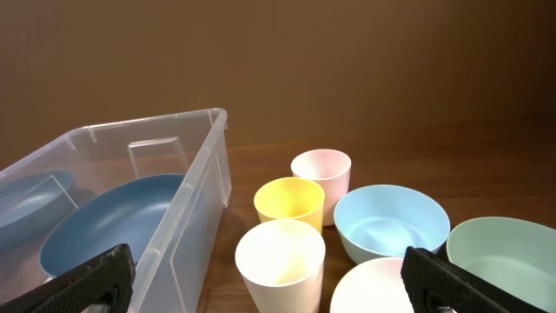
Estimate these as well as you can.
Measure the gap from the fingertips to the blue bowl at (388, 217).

30.9 centimeters

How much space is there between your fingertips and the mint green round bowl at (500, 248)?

30.9 centimeters

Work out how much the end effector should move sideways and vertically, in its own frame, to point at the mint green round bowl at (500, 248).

23.2 centimeters right / 13.6 centimeters down

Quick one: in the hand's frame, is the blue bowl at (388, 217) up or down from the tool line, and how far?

15.3 centimeters down

